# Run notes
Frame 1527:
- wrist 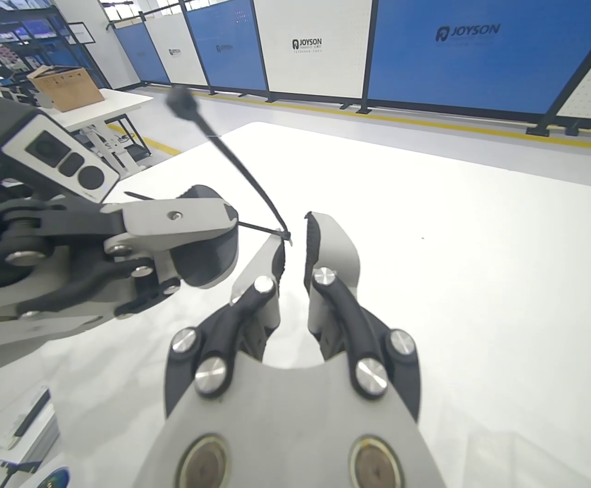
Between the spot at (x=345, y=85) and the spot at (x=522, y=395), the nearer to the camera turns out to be the spot at (x=522, y=395).
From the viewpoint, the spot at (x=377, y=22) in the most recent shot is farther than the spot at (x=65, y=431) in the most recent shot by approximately 148.8 cm.
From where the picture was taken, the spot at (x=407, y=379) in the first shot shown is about 5.8 cm away.
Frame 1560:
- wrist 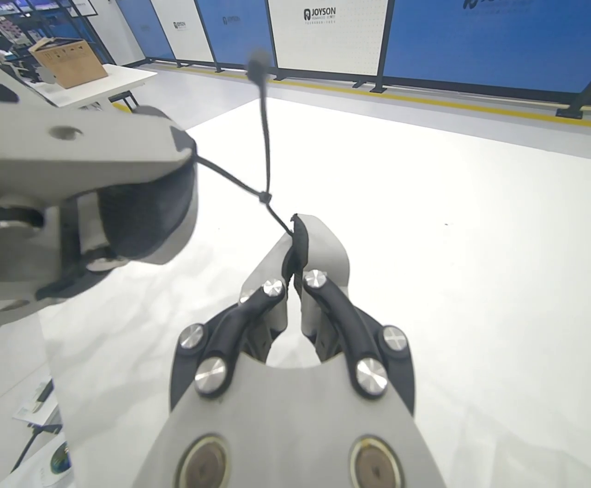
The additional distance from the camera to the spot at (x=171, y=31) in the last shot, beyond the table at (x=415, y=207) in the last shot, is 253.8 cm.
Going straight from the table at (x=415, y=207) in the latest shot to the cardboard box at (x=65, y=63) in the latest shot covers 171.6 cm.
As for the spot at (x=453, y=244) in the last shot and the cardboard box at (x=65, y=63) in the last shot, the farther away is the cardboard box at (x=65, y=63) in the last shot.
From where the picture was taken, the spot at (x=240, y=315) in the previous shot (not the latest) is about 7.3 cm away.
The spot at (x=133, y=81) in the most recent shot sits 103.7 cm from the camera.
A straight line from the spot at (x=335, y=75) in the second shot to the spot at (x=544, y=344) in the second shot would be 258.1 cm long.
